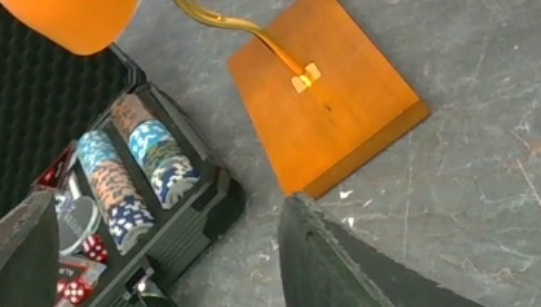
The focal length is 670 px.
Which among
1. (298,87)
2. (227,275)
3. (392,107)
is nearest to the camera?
(392,107)

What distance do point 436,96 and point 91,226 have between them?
0.306 m

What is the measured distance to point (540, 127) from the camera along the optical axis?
438 millimetres

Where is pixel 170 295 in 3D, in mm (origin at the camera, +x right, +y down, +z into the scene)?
(-85, 118, 552)

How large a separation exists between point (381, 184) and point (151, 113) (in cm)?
24.0

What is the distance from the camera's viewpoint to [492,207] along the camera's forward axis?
42.7 centimetres

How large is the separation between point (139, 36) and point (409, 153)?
1.634 ft

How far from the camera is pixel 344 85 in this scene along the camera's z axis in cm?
53.8

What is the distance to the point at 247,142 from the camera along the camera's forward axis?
0.606 metres

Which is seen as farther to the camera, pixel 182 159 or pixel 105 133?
pixel 105 133

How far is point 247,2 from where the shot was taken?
74.4cm

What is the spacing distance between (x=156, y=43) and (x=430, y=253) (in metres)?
0.505

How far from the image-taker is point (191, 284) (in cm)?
54.7

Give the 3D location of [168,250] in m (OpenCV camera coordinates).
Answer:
(-0.083, 0.078, 0.531)

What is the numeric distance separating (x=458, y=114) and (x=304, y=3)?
8.44 inches

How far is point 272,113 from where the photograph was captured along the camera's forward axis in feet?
1.883

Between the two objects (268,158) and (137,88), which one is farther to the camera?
(137,88)

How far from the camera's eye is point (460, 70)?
0.503m

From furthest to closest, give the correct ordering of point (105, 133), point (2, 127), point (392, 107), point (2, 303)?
point (2, 127) > point (105, 133) > point (392, 107) > point (2, 303)

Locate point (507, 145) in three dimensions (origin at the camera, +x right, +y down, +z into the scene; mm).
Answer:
(147, -5, 444)

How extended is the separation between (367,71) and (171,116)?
18.6cm

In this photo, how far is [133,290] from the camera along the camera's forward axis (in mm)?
524

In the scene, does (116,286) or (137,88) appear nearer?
(116,286)
